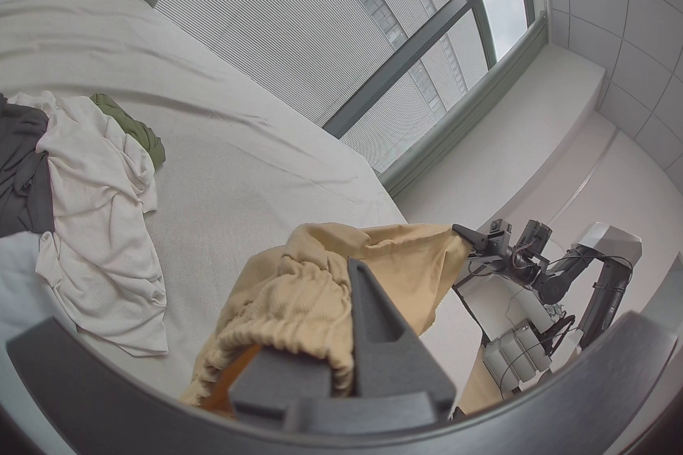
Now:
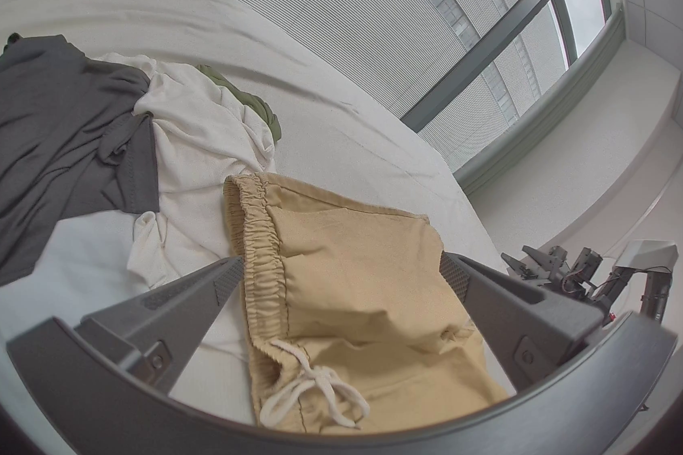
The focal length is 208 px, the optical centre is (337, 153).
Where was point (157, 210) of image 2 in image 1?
[53, 230]
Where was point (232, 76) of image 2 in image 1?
[128, 102]
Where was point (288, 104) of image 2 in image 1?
[183, 125]
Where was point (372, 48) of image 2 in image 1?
[290, 58]
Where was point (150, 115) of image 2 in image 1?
[46, 154]
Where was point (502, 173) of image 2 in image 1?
[428, 171]
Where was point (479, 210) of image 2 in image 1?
[407, 206]
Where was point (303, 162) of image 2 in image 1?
[187, 181]
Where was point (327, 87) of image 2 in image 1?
[233, 102]
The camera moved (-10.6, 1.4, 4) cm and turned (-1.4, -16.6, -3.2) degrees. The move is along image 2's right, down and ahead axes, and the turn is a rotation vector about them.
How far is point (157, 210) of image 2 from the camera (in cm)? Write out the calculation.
Same point in image 1: (53, 230)
Lens distortion: too large to triangulate
Estimated depth ≈ 12.1 cm
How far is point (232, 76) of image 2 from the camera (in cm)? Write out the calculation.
Same point in image 1: (128, 102)
Lens distortion: too large to triangulate
Estimated depth ≈ 34.6 cm
